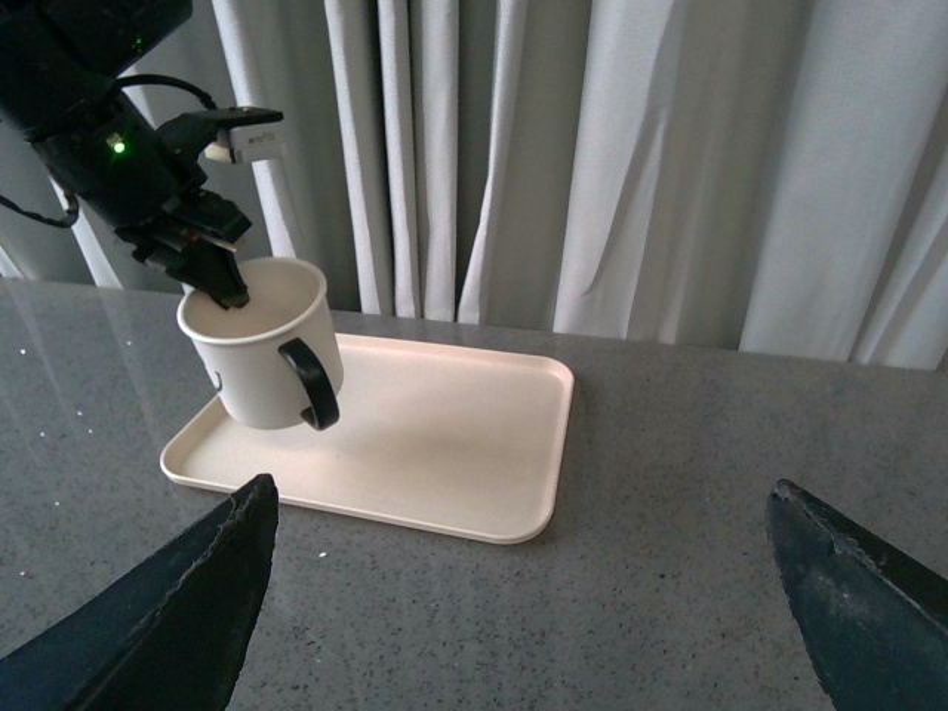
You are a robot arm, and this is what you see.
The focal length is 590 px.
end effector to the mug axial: 242 mm
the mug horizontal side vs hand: left
